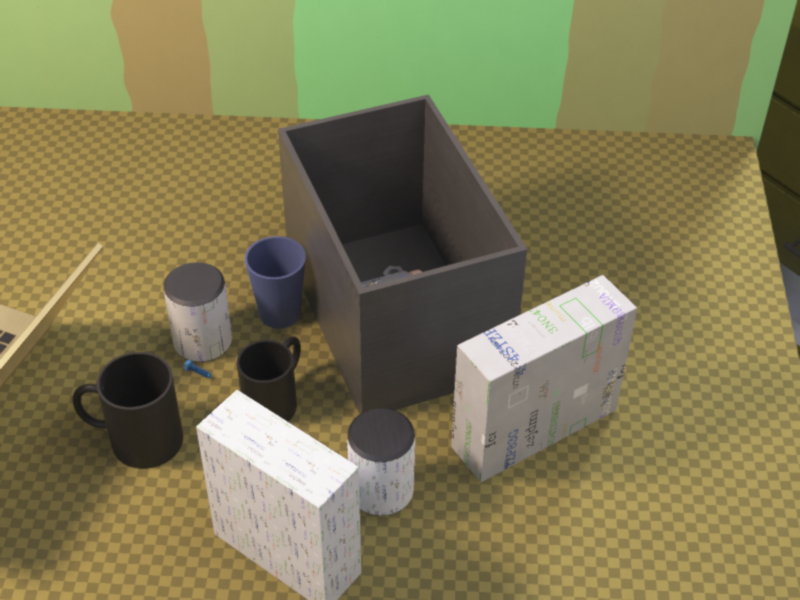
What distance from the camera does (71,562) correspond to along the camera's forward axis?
143.5 cm

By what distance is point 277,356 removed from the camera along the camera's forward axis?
1.562 metres

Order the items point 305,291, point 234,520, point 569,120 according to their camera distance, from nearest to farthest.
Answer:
point 234,520 < point 305,291 < point 569,120

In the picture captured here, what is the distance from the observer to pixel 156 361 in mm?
1500

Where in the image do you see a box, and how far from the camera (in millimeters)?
[540, 376], 1432 millimeters

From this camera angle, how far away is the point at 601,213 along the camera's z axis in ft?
6.004

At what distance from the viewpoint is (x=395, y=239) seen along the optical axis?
1.786 metres

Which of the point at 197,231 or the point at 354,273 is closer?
the point at 354,273

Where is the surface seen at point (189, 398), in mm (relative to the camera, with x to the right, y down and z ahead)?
(-257, 120, 1595)

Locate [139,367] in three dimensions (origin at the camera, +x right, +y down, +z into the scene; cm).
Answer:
(-30.2, 7.8, 151.5)

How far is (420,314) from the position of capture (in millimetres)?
1476

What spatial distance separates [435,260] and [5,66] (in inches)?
28.17

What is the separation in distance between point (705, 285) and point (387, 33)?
22.32 inches

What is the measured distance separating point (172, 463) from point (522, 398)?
41.9 centimetres

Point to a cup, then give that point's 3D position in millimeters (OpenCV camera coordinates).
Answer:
[277, 291], at (-151, -11, 1613)

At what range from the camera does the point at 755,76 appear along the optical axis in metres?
1.870

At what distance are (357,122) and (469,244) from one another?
0.208m

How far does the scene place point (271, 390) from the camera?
4.970ft

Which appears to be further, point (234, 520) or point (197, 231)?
point (197, 231)
